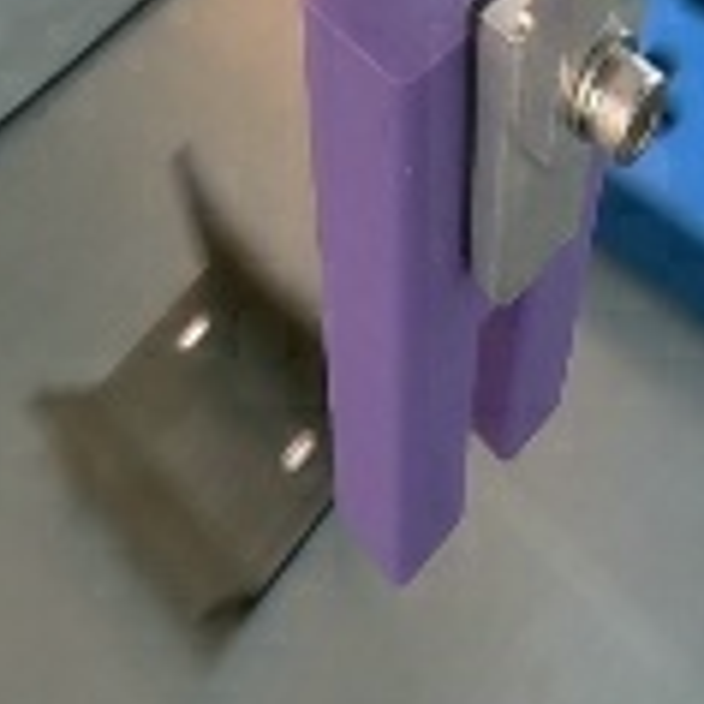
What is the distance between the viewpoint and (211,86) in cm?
55.6

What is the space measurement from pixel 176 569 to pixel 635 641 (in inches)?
7.86

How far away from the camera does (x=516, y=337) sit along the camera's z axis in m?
0.18

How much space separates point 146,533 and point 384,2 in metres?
0.31

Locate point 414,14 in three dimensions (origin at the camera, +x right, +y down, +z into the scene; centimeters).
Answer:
(0.8, -3.3, 12.0)

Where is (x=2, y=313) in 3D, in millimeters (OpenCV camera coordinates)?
(-183, -15, 501)

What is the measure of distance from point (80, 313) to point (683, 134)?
31.5 centimetres

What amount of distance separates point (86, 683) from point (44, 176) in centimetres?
22.8

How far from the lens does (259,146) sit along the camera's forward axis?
1.754 ft

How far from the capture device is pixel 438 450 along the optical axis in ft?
0.56

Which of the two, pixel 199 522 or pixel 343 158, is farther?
pixel 199 522

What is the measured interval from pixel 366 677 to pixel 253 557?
0.07 meters

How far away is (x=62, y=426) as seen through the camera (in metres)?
0.43

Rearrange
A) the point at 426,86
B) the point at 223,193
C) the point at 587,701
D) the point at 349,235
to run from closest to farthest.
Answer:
the point at 426,86
the point at 349,235
the point at 587,701
the point at 223,193

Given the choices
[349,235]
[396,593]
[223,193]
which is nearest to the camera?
[349,235]

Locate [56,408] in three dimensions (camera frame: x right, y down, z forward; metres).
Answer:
(-0.134, 0.020, 0.434)

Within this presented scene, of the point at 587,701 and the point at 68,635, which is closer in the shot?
the point at 587,701

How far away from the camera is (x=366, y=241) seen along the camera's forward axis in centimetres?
13.7

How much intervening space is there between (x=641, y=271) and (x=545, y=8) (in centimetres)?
38.3

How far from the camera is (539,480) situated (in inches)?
17.20

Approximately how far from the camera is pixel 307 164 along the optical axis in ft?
1.73

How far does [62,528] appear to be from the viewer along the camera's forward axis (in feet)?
1.47

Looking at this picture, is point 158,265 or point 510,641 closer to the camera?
point 510,641
